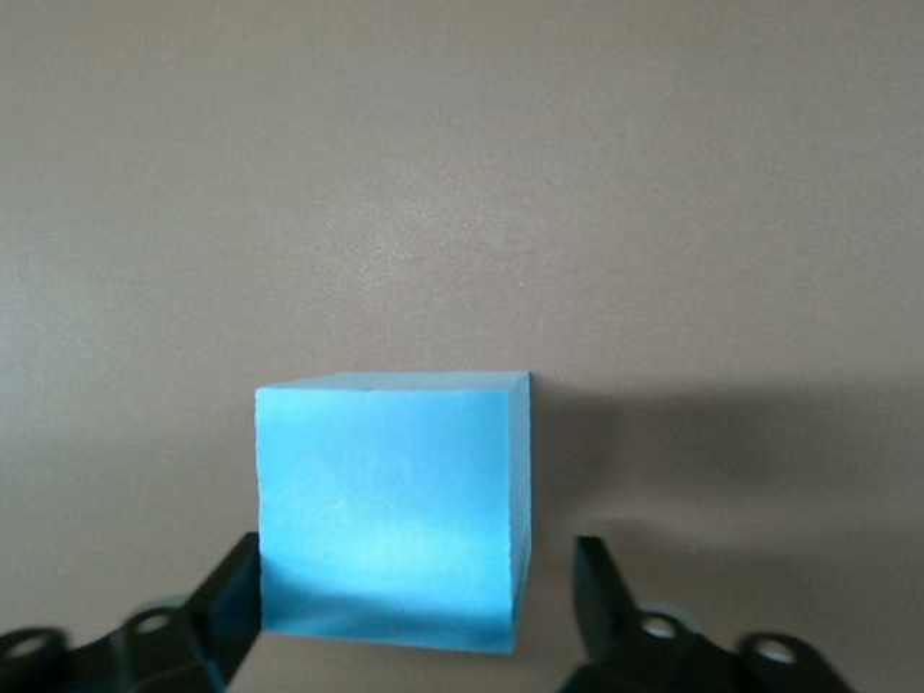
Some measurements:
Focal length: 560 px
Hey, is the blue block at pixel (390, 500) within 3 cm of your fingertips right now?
no
